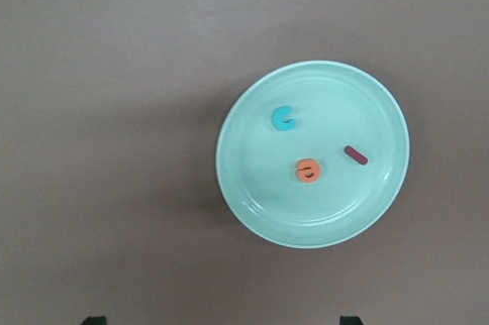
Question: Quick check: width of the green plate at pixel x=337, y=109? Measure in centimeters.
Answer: 19.6 cm

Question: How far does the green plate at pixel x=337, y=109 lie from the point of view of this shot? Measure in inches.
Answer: 15.8 in

